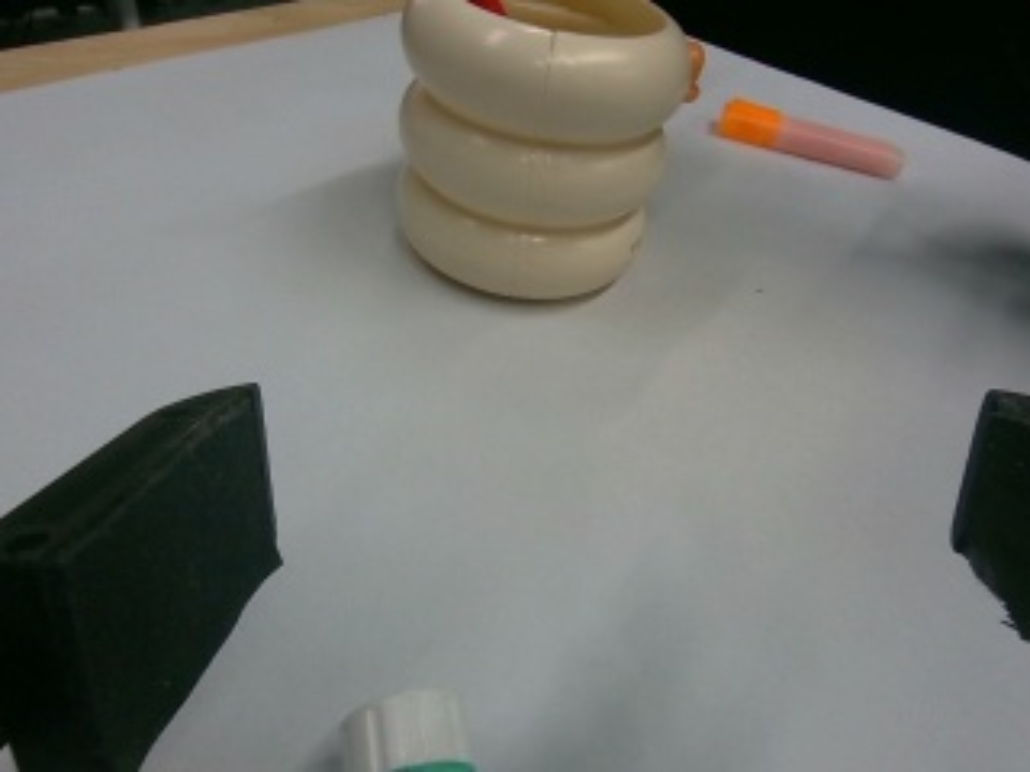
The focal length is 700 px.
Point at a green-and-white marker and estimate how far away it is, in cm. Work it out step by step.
Position in the image: (410, 735)
Opposite edges: (342, 730), (461, 730)
Size in pixels = 461 - 342 = 119 px
Real size ~ 2.3 cm
Depth = focal length * real size / size in pixels = 700 * 2.3 / 119 = 13.5 cm
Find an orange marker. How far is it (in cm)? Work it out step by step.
Position in the image: (809, 136)
Opposite edges: (719, 113), (900, 169)
Size in pixels = sqrt((900 - 719)**2 + (169 - 113)**2) = 189 px
Real size ~ 11.8 cm
Depth = focal length * real size / size in pixels = 700 * 11.8 / 189 = 43.7 cm
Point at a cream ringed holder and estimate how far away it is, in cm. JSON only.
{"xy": [542, 152], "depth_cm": 23.3}
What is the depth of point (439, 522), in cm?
19.4
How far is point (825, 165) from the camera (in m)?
0.44
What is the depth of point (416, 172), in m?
0.26
